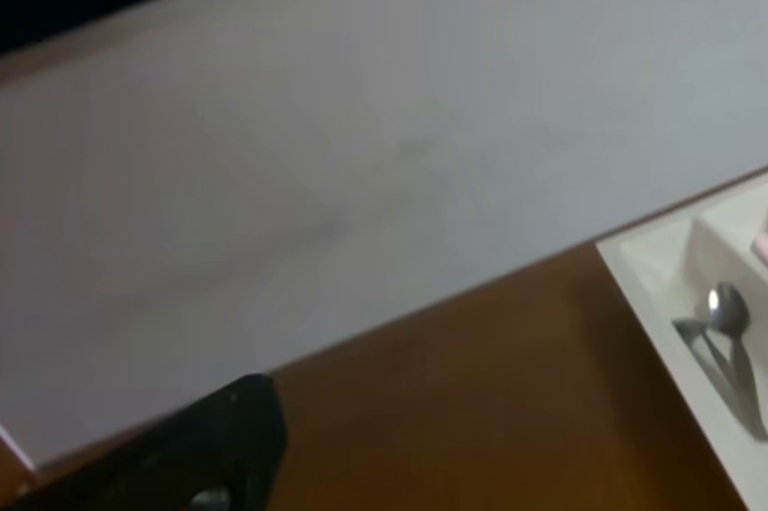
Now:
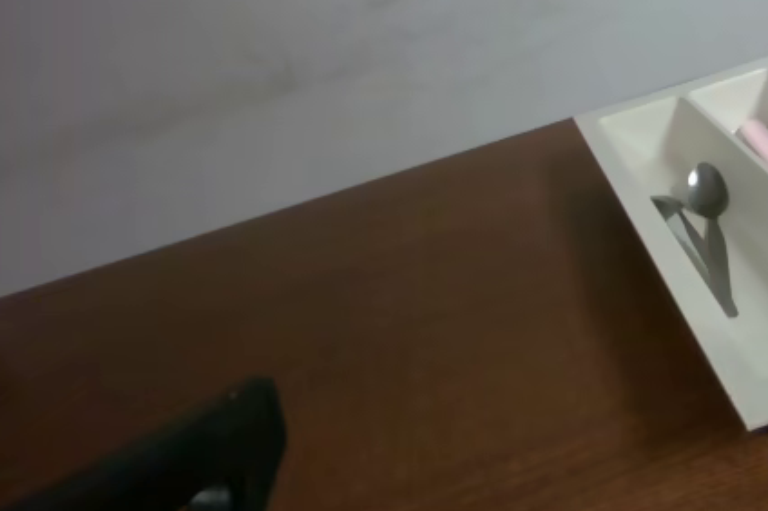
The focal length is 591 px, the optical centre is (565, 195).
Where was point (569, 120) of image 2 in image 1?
[592, 244]
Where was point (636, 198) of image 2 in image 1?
[658, 323]
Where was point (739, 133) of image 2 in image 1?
[754, 248]
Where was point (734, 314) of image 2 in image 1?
[764, 439]
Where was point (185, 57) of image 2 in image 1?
[237, 215]
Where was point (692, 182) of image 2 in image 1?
[713, 302]
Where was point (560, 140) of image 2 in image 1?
[585, 264]
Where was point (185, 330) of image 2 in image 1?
hidden
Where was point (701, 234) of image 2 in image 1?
[726, 356]
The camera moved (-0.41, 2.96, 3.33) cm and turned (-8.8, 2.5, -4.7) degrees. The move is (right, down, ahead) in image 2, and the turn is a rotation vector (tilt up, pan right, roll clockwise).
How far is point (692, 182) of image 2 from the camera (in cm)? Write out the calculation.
Match in image 1: (713, 302)
Lens distortion: small
Without the rotation = (713, 302) rotated by (8.8, -2.5, 4.7) degrees = (678, 220)
Shift in y = 220 - 182 = 38 px
Pixels from centre = 220 - 195 = 25 px
Depth = (focal length * move down - pixels from centre * move ahead) / shift = (591 * 2.96 - 25 * 3.33) / 38 = (1749.36 - 83.25) / 38 = 1666.11 / 38 = 43.8 cm
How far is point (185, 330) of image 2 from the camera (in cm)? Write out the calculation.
Match in image 1: hidden, so can't triangulate
Depth ~ 46.8 cm
